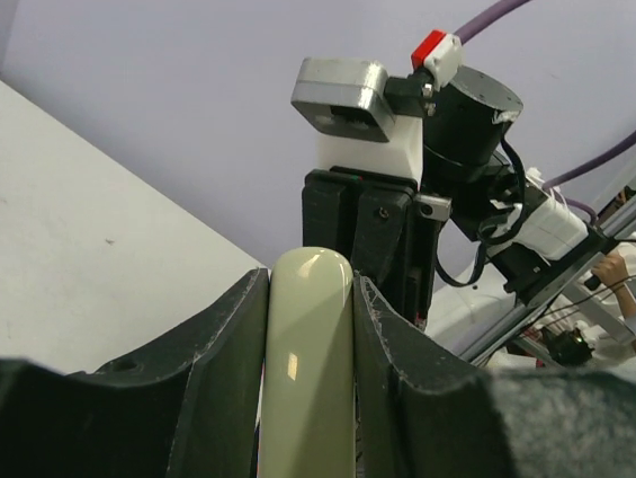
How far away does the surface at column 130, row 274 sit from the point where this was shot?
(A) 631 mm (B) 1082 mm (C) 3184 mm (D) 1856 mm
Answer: A
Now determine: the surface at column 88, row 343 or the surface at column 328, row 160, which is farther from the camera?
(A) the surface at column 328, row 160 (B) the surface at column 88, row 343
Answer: B
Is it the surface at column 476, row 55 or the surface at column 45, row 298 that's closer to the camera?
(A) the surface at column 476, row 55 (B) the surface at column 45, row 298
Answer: B
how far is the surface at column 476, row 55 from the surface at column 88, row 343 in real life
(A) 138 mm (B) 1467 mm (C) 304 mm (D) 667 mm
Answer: D
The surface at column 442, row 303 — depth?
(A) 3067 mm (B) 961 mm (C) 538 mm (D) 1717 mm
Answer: C
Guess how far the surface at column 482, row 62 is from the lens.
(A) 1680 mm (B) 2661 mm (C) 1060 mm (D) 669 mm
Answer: D
